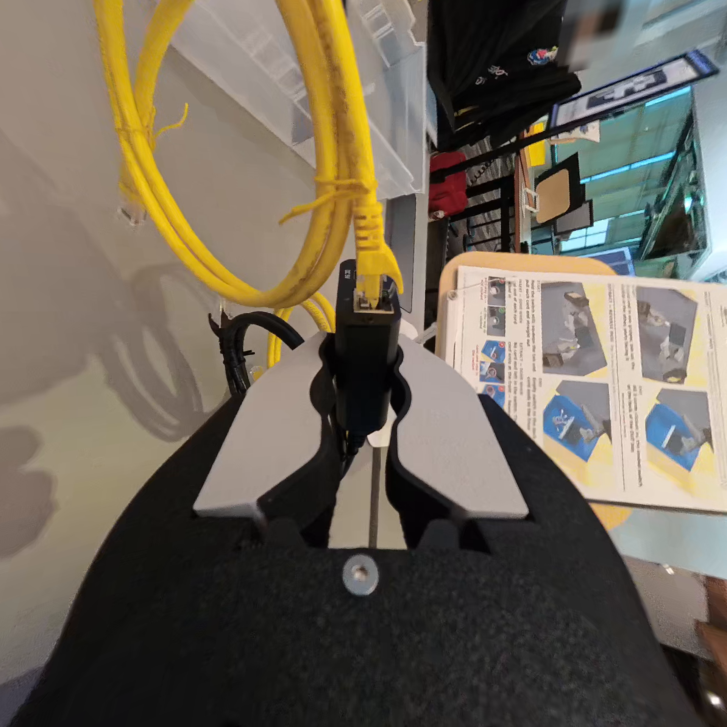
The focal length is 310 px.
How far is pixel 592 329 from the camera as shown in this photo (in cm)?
39.0

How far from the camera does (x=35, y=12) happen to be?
0.18m

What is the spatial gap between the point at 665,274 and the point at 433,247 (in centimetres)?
481.5

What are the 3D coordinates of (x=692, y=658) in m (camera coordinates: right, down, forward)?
(4.830, 4.335, 4.480)

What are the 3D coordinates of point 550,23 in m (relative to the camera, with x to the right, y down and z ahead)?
(0.641, -1.165, 1.046)

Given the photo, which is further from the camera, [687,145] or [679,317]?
[687,145]

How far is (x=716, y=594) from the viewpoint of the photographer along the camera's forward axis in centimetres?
438.3

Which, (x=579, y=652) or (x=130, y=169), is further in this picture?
(x=130, y=169)

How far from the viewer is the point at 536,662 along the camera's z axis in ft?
0.13

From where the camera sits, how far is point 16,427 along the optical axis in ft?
0.55

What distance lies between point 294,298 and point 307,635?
0.306 ft

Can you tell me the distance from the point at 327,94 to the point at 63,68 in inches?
9.45

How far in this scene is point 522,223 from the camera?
225.7 centimetres

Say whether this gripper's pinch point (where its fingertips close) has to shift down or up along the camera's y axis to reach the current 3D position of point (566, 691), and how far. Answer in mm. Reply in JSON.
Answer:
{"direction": "down", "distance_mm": 52}

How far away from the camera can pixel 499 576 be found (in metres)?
0.05

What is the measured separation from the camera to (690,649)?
446.2cm

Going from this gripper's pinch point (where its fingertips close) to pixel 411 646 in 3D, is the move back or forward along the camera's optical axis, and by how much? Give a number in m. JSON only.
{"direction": "back", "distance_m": 0.101}

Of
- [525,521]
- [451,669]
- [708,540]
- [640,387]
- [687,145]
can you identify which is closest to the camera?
[451,669]

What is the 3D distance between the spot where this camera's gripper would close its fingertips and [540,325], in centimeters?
34.2

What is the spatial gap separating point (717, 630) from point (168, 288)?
7.63 m

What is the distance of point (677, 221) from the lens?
467.8 centimetres

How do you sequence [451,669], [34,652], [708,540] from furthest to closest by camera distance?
1. [708,540]
2. [34,652]
3. [451,669]

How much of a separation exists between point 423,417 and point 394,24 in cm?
53.7

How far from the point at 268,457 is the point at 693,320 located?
553mm

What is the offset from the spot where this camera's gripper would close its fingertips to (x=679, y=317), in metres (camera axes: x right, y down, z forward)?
(0.405, -0.049, 0.248)

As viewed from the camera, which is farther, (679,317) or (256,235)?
(679,317)

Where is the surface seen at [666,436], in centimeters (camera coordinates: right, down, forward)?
(36.4, 8.7, 36.6)
